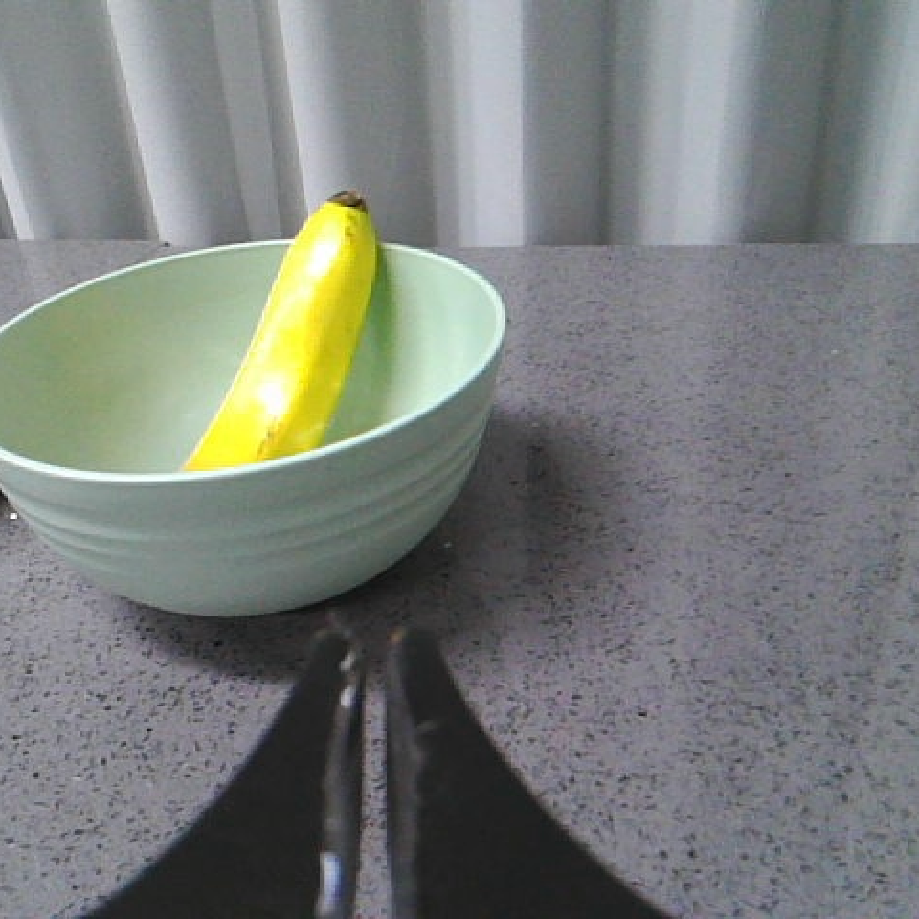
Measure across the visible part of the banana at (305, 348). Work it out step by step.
Real size ≈ 4.2 cm
Opposite edges: (259, 326), (349, 369)
Apparent size = sqrt((349 - 259)^2 + (369 - 326)^2) = 100 px
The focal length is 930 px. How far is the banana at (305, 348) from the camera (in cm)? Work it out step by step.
Distance from the camera = focal length * real size / apparent size = 930 * 4.2 / 100 = 39.1 cm
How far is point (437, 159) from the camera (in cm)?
69.0
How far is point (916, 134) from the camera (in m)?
0.575
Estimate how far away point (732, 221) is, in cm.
63.4
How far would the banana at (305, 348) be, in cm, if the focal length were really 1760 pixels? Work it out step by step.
Distance from the camera = focal length * real size / apparent size = 1760 * 4.2 / 100 = 73.9 cm
